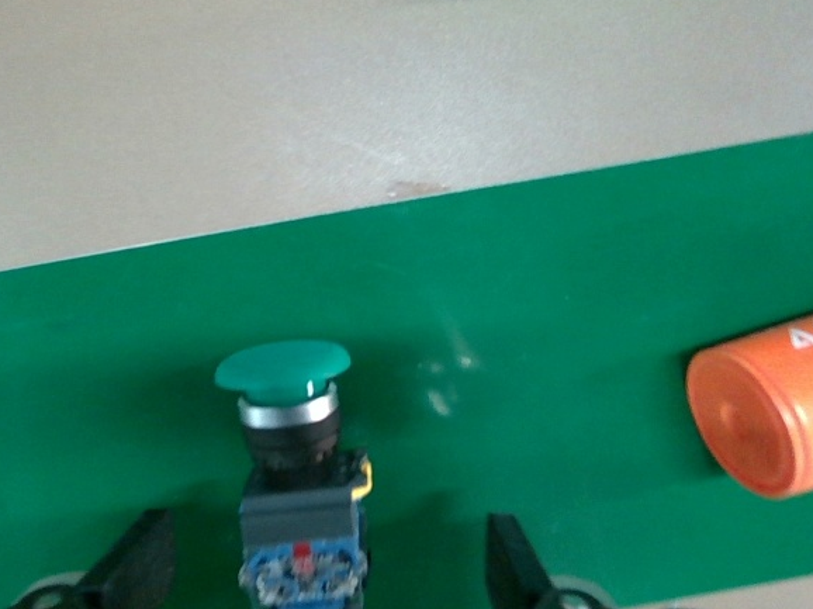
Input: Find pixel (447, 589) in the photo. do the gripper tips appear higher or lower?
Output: In the photo, the gripper tips appear higher than pixel (447, 589).
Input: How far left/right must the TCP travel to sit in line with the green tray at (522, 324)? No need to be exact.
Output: About 2 inches to the right.
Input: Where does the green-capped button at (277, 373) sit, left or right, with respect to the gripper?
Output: Looks like left.
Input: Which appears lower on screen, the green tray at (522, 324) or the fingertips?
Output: The fingertips are lower in the photo.
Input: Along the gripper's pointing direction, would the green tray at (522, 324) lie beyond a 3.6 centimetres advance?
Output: no
